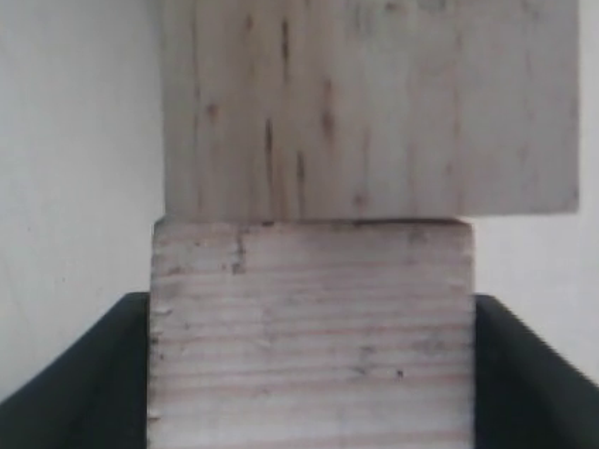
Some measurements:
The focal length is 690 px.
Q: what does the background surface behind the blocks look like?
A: It's a plain, whitish surface.
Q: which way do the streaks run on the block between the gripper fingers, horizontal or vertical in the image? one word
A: Horizontal
Q: How far does the camera sit from pixel (592, 412) (m)?
A: approximately 0.081 metres
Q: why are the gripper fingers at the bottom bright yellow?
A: They aren't yellow, they're dark grey or black.
